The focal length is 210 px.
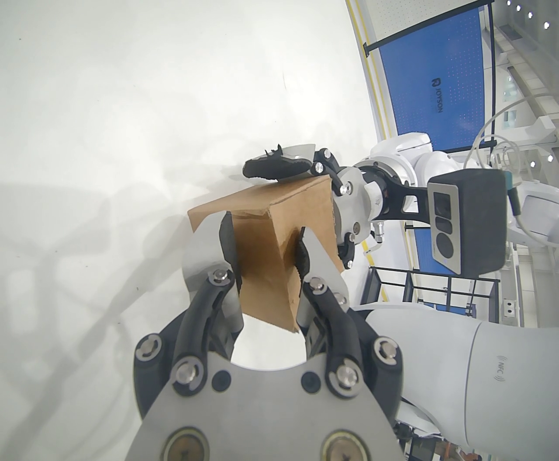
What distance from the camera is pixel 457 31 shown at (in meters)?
1.707

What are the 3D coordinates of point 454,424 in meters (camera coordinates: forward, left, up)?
(0.286, -0.293, -0.298)

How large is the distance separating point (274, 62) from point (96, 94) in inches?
7.58

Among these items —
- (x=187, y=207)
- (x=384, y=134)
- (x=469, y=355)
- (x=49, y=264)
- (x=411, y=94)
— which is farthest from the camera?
(x=384, y=134)

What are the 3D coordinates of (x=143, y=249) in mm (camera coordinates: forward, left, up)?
(132, 79, -10)

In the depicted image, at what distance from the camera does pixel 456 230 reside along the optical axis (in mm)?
123

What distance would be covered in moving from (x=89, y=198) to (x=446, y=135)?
345.8 cm

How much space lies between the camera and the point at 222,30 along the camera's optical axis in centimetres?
17.0

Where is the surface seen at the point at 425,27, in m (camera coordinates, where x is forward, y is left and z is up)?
(1.807, -1.542, 2.013)

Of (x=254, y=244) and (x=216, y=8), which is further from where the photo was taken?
(x=216, y=8)

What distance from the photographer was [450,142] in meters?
2.436

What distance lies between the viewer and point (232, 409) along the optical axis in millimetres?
49

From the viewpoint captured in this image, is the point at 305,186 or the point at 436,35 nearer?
the point at 305,186

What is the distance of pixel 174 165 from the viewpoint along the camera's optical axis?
145 millimetres

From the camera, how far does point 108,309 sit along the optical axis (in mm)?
117

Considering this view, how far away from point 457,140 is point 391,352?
3.450 m

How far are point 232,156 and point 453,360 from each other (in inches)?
17.71

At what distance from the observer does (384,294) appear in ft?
9.137

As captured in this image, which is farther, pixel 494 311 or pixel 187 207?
pixel 494 311

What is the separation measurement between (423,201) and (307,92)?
20.7 centimetres

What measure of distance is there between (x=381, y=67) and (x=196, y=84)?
3.051m

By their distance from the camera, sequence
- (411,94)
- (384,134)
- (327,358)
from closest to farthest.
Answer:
(327,358)
(411,94)
(384,134)

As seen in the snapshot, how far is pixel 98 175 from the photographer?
0.112m
